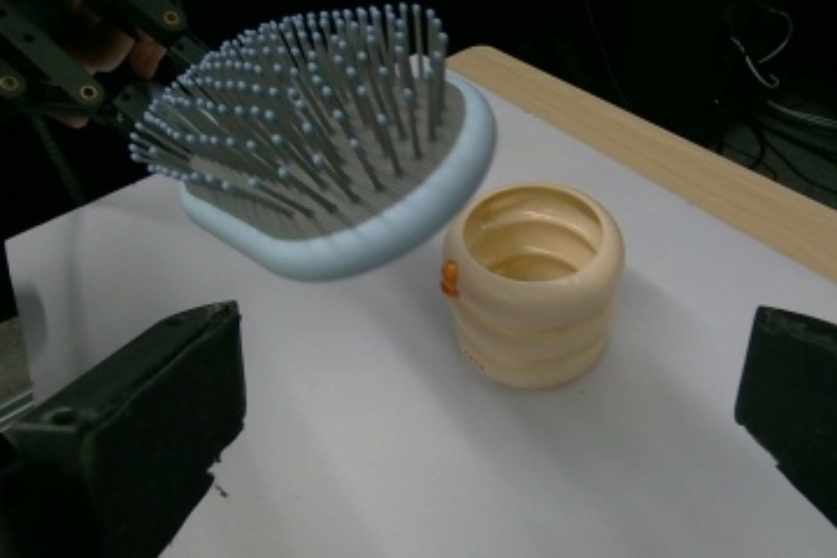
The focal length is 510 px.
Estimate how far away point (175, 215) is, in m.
0.493
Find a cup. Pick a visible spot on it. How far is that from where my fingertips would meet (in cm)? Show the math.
Where the fingertips would meet: pixel (478, 308), depth ≈ 11.2 cm
Cup: pixel (533, 284), depth ≈ 25.7 cm
Ahead = object depth - fingertip depth = 25.7 - 11.2 = 14.5 cm
Right of the fingertips ≈ 3.9 cm
Down from the fingertips ≈ -0.4 cm
Distance = √(ahead² + right² + down²) = √(14.5² + 3.9² + (-0.4)²) = 15.0 cm
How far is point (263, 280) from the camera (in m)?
0.423
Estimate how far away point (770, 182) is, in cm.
45.3
